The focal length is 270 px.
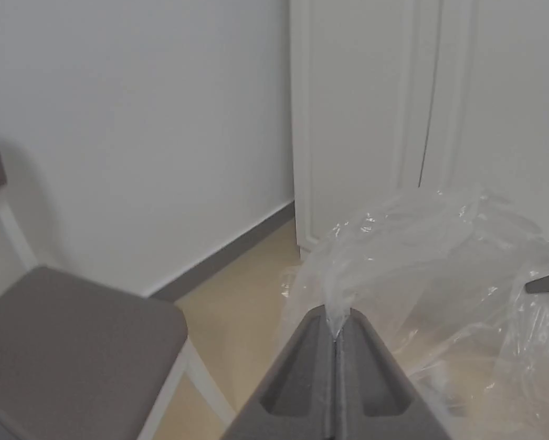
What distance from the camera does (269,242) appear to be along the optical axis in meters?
1.194

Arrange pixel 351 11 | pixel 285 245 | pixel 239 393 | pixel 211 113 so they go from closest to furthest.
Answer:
1. pixel 351 11
2. pixel 239 393
3. pixel 211 113
4. pixel 285 245

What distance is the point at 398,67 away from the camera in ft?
1.596

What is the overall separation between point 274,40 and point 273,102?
231 mm

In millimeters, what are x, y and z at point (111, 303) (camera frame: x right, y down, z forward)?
(-250, 130, 393)

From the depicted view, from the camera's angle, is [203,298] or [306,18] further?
[203,298]

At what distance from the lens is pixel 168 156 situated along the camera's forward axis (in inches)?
29.52

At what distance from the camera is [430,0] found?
0.366 metres

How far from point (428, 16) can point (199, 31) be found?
23.63 inches

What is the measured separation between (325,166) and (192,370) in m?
0.595

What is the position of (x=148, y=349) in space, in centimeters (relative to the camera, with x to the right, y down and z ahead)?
(-16.3, 16.6, 33.1)

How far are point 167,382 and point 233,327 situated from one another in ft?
1.717

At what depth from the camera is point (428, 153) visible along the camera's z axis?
0.534 metres

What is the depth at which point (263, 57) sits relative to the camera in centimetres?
84.0

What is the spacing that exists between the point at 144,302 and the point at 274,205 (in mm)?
844

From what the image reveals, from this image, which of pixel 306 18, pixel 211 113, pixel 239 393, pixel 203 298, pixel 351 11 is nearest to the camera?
pixel 351 11

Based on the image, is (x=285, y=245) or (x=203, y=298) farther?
(x=285, y=245)

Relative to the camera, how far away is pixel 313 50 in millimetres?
610

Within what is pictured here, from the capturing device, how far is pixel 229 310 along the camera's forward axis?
3.001 ft

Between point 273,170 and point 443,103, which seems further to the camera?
point 273,170

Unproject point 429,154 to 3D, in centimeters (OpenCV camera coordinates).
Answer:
(34.8, -14.1, 53.6)

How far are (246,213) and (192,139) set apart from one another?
1.256 feet

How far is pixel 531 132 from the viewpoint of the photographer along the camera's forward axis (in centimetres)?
35.6
